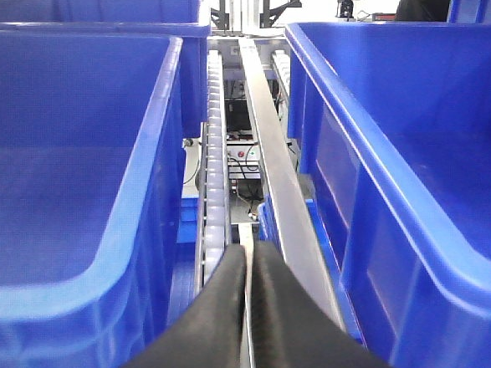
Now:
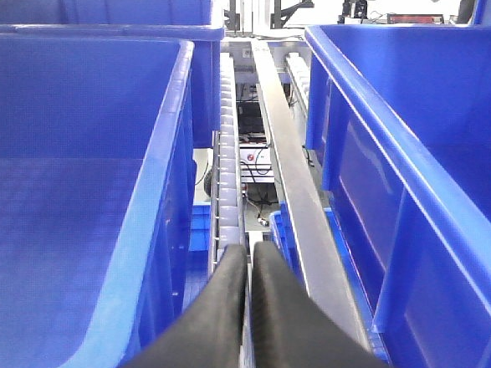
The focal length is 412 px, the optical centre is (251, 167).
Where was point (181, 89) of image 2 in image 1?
[170, 78]
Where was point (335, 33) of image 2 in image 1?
[312, 30]
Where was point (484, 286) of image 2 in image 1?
[408, 224]
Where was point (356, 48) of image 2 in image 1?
[331, 45]
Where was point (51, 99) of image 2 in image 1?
[50, 92]
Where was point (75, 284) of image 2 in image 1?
[76, 255]
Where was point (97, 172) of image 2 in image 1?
[93, 160]
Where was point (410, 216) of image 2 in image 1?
[364, 182]
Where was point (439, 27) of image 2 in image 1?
[408, 24]
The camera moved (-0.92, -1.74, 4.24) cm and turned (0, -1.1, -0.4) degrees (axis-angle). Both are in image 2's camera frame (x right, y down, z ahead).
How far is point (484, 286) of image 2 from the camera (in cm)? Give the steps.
Match in image 1: (408, 224)
Lens distortion: small
Without the rotation = (408, 224) rotated by (0, 1.1, 0.4) degrees = (417, 226)
Parallax in x = 417 − 484 = -67 px
Pixels from centre = 417 − 251 = 166 px
Depth = (focal length × move right − pixels from centre × move ahead) / parallax = (412 × (-0.92) − 166 × 4.24) / (-67) = (-379.04 − 703.84) / (-67) = -1082.88 / (-67) = 16.2 cm
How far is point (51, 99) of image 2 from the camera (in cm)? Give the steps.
Match in image 1: (50, 92)
Lens distortion: small
Without the rotation = (50, 92) rotated by (0, 1.1, 0.4) degrees = (60, 91)
Parallax in x = 60 − 51 = 9 px, too small to triangulate
Estimated depth ≈ 48.4 cm
